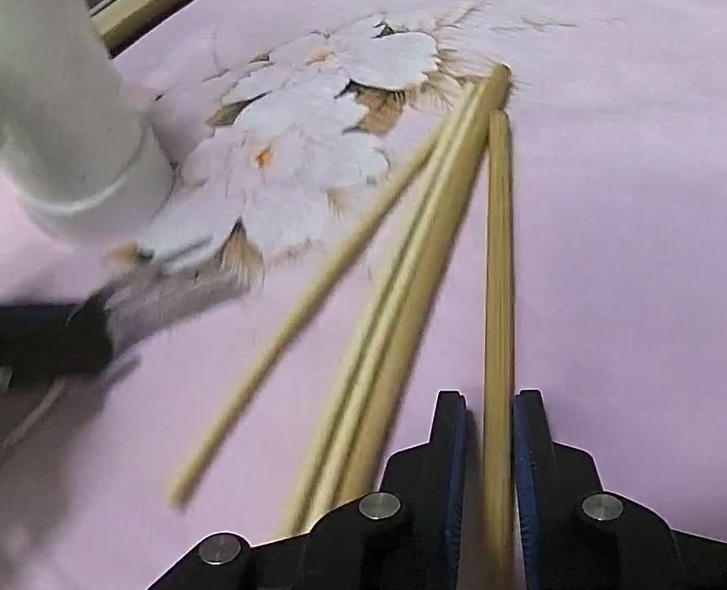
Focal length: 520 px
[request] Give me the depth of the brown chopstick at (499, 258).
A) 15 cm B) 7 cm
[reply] A
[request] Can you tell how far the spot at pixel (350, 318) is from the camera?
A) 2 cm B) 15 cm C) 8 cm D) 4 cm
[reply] B
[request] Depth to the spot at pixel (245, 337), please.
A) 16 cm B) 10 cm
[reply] A
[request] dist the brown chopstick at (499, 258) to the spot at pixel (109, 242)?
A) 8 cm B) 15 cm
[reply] B
